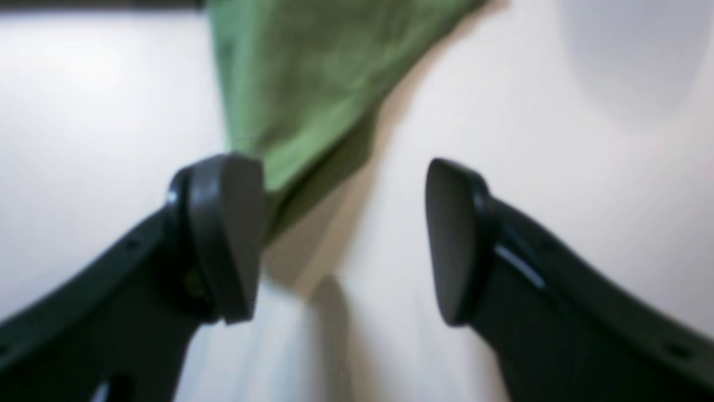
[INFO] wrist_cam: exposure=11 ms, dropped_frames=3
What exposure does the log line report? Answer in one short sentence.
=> The log line reports an exposure of 11 ms.
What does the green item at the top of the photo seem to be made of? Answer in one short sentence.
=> It seems to be made of fabric.
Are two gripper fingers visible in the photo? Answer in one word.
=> Yes
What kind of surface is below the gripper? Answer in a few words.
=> A smooth, pale, flat surface.
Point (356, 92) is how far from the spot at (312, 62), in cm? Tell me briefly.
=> Estimated: 2.2 cm.
